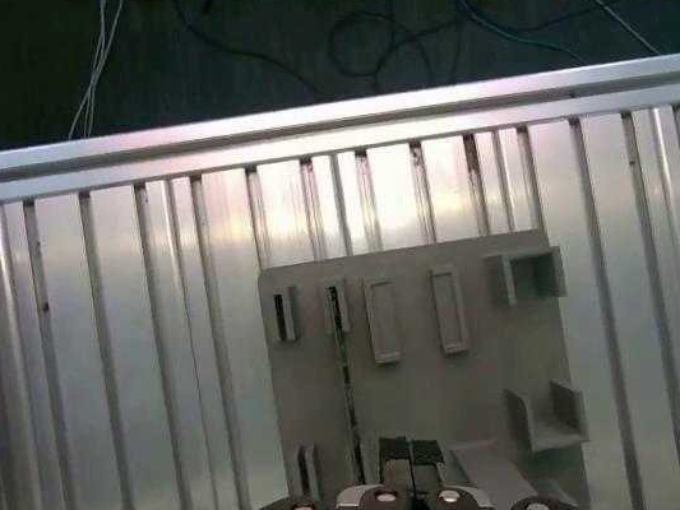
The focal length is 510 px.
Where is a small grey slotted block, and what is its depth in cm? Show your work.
Location: (560, 427)
Endpoints: (511, 423), (583, 408)
Size in the image = √((583 − 511)² + (423 − 408)²) = 74 px
Actual size ≈ 4.8 cm
Depth = focal length × actual size ÷ size in the image = 510 × 4.8 ÷ 74 = 33.1 cm
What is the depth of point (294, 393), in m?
0.349
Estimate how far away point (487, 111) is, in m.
0.368
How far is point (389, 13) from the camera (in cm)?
120.1
